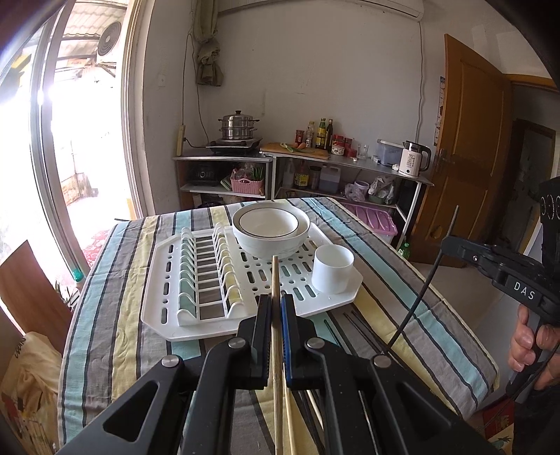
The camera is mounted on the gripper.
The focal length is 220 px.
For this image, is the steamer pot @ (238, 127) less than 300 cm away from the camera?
Yes.
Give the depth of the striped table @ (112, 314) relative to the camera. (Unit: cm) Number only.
28
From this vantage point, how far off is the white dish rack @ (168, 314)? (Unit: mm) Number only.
298
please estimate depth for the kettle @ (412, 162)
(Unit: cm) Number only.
112
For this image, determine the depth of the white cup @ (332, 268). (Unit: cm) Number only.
33
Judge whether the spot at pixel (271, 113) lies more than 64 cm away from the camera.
Yes.
